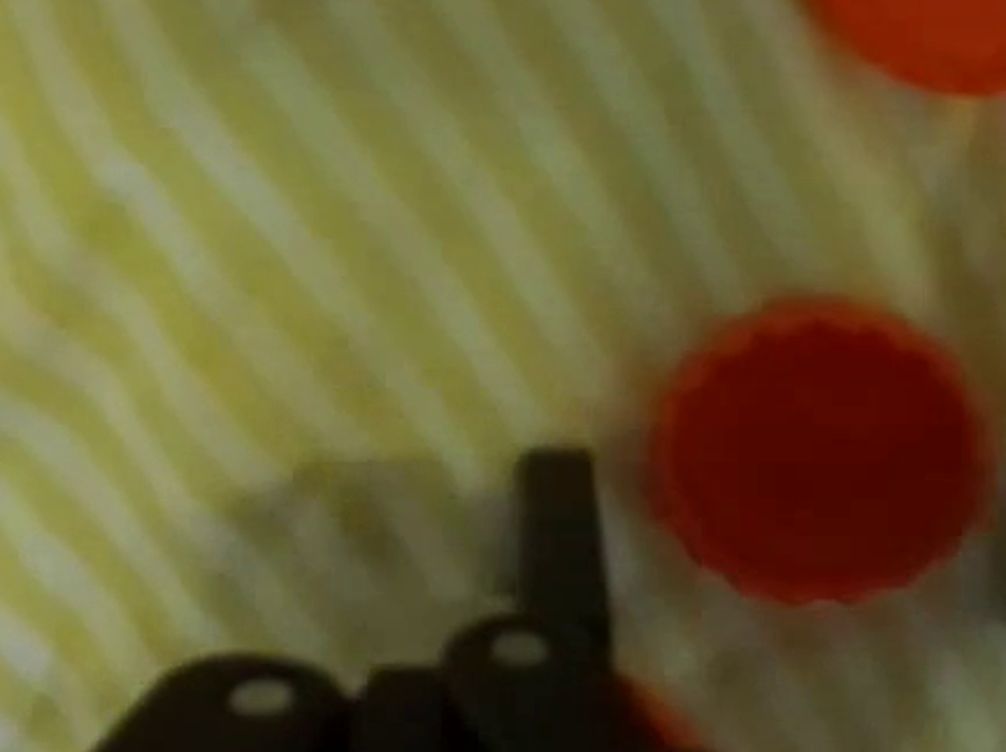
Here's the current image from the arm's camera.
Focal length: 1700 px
Quick check: width of the orange chip, in centimetres?
2.9cm.

In this picture, how far from the camera is the orange chip, in centimetres?
15.1cm.

